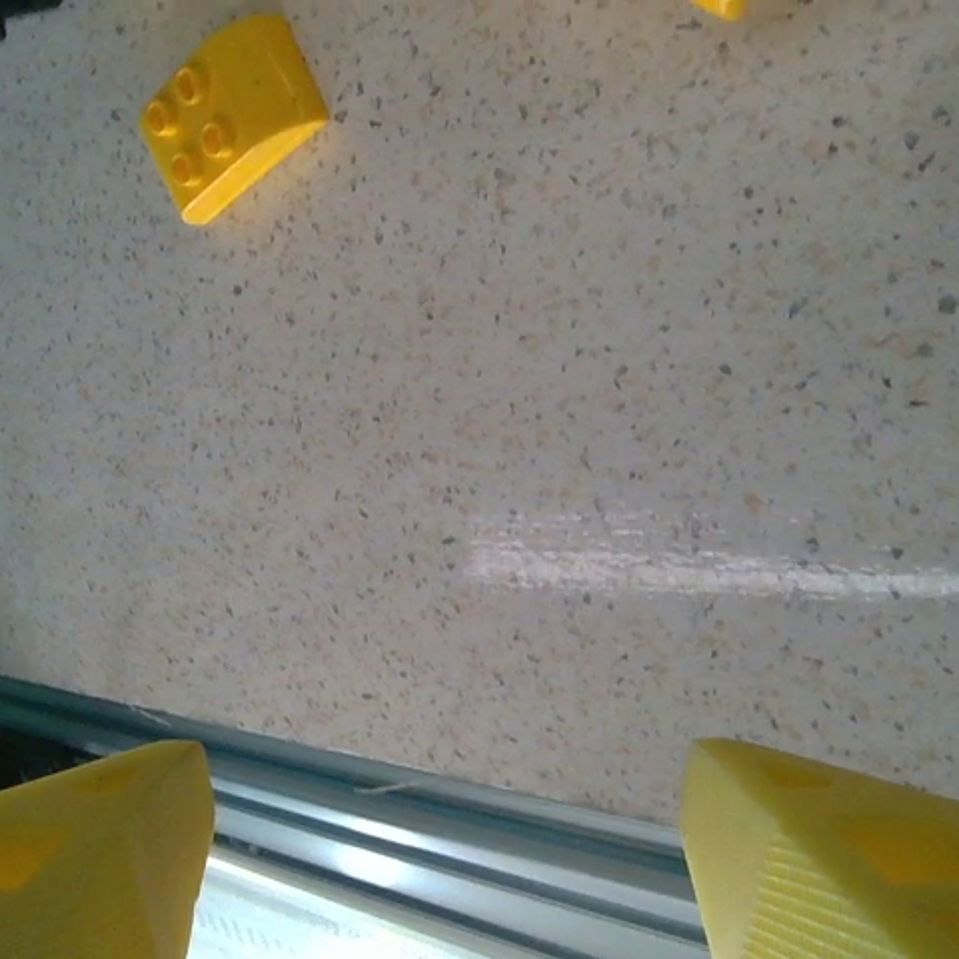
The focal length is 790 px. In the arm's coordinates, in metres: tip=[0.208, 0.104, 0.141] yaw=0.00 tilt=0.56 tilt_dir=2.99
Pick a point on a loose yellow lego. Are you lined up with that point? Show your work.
Loose yellow lego: pixel (232, 112)
Going straight down, the gripper lands at: (717, 455)
Error right in the image ≈ -0.135 m
Error up in the image ≈ 0.084 m
Image right, in the arm's axes = (cos(yaw), sin(yaw)) = (cos(0.00), sin(0.00)) = (1.000, 0.000)
Image up, in the arm's axes = (-sin(yaw), cos(yaw)) = (0.000, 1.000)
Move = error right × image right + error up × image up = -0.135 × (1.000, 0.000) + 0.084 × (0.000, 1.000) = (-0.135, 0.084) m
New position = tip + move = (0.208, 0.104) + (-0.135, 0.084) = (0.073, 0.188) m
Distance to move = √((-0.135)² + 0.084²) = 0.159 m
Lined up (within 0.02 m)? 0.159 ≥ 0.02, so no
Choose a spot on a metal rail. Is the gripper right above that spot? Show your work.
Metal rail: pixel (392, 810)
Going straight down, the gripper lands at: (717, 455)
Error right in the image ≈ -0.112 m
Error up in the image ≈ -0.178 m
Image right, in the arm's axes = (cos(yaw), sin(yaw)) = (cos(0.00), sin(0.00)) = (1.000, 0.000)
Image up, in the arm's axes = (-sin(yaw), cos(yaw)) = (0.000, 1.000)
Move = error right × image right + error up × image up = -0.112 × (1.000, 0.000) + (-0.178) × (0.000, 1.000) = (-0.112, -0.178) m
New position = tip + move = (0.208, 0.104) + (-0.112, -0.178) = (0.096, -0.074) m
Distance to move = √((-0.112)² + (-0.178)²) = 0.210 m
Lined up (within 0.02 m)? 0.210 ≥ 0.02, so no
